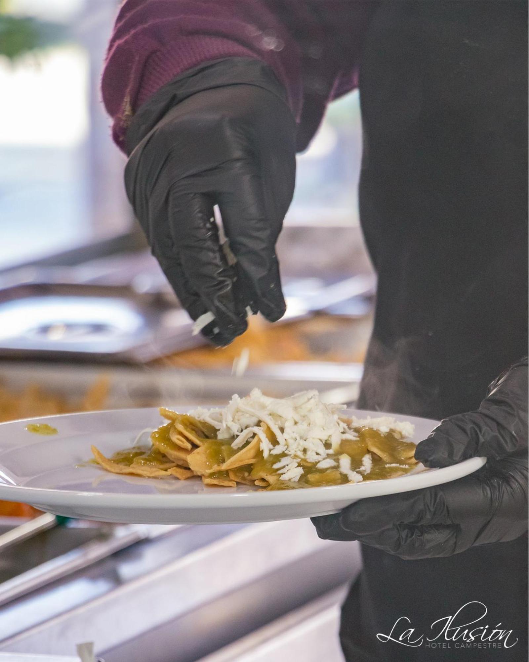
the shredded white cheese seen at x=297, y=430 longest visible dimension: 4.7 inches
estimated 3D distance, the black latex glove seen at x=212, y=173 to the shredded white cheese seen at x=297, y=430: 6.3 inches
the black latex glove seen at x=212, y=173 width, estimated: 3.9 inches
